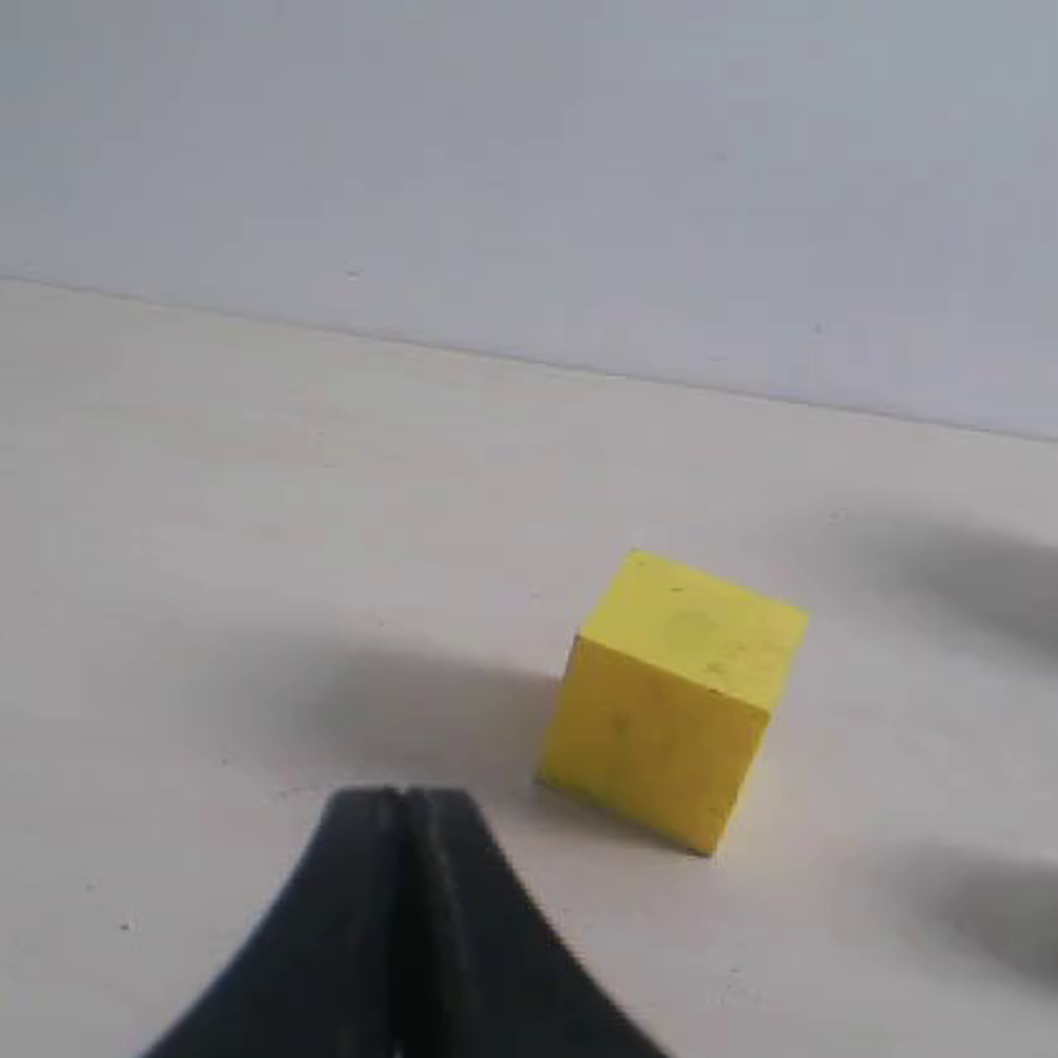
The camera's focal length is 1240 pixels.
Operator: Planning a pinch grasp on the yellow cube: how wide is it? (Unit: cm) Roughly is fine.
Robot: 6
Operator: Distance of the yellow cube from the lens? (Unit: cm) Roughly is fine.
Robot: 37
